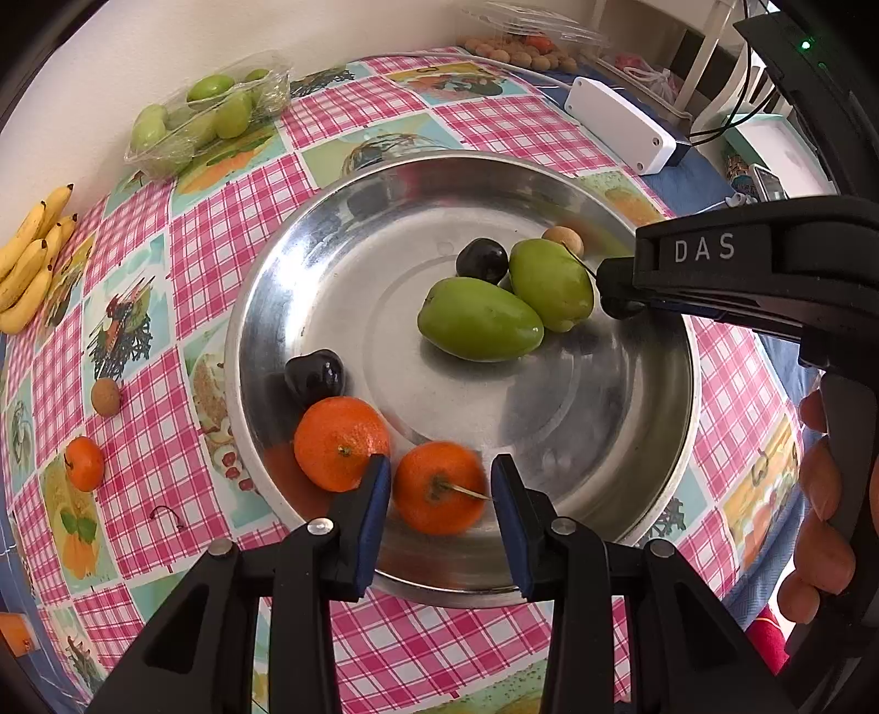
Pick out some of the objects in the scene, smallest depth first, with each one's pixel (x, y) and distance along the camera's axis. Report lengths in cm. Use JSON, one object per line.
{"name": "green jujube fruit", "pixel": [468, 318], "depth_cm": 14.0}
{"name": "green jujube fruit", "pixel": [543, 273], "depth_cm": 14.9}
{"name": "large metal bowl", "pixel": [601, 419], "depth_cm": 16.3}
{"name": "white power strip", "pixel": [642, 144], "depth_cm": 20.2}

